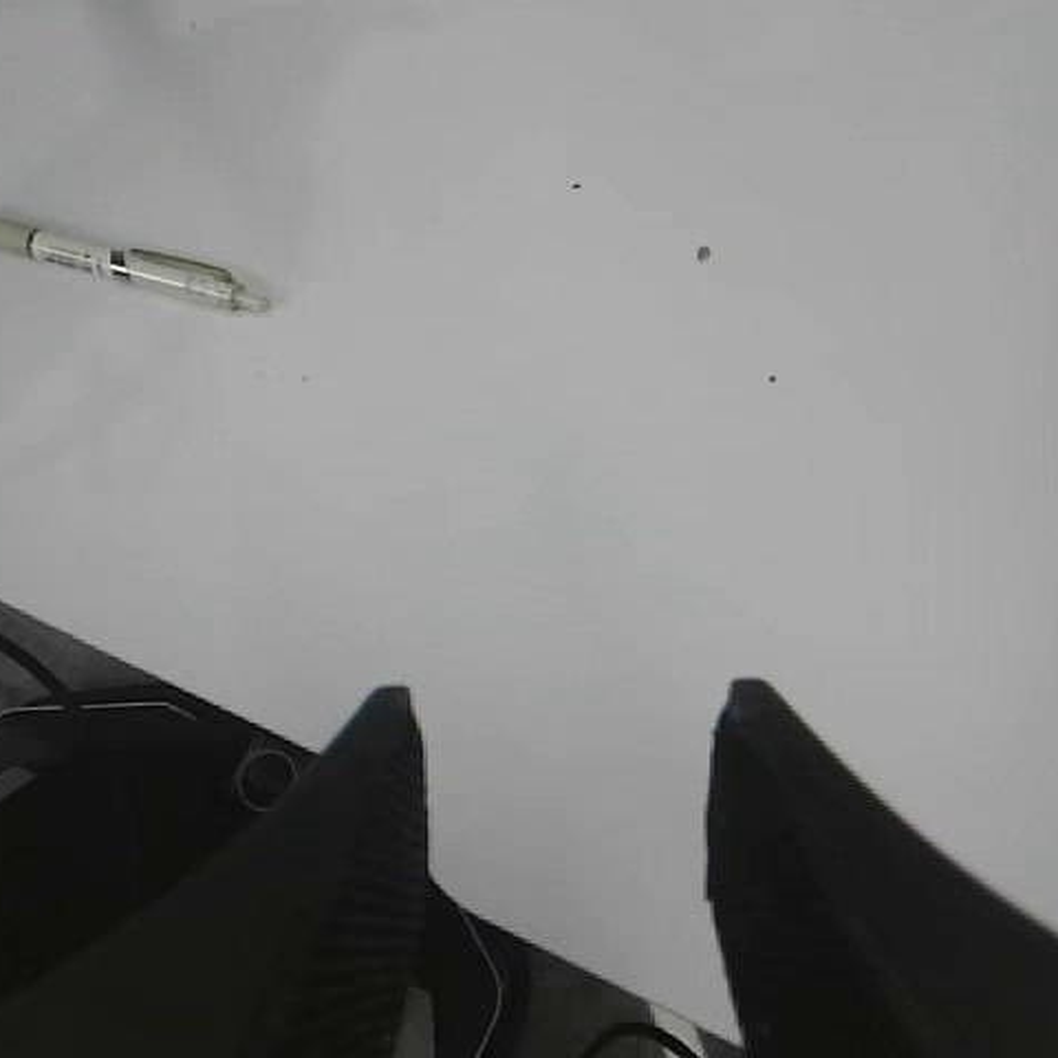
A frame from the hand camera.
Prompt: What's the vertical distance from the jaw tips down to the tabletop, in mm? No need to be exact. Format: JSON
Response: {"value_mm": 273}

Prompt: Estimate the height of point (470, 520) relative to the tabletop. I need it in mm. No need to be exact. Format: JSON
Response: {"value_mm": 0}

